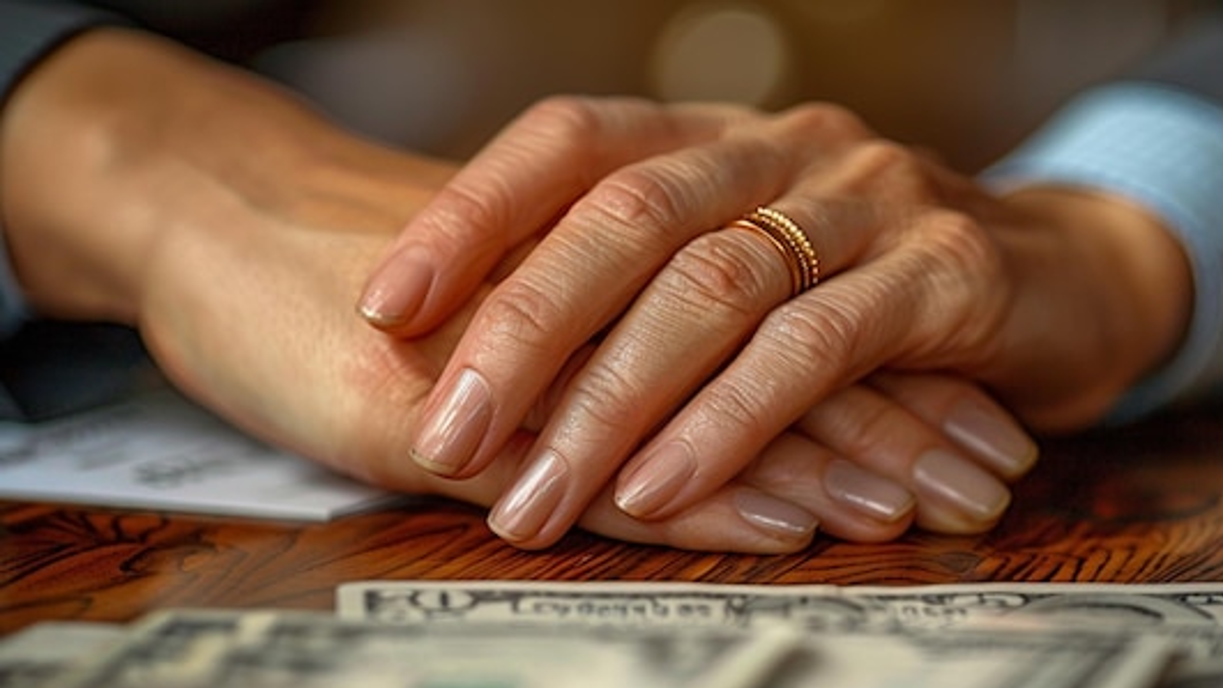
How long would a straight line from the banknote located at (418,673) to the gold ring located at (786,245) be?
16.0 cm.
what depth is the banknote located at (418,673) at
43.5 cm.
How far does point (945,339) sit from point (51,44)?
25.3 cm.
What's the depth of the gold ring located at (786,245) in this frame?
55.8 cm.
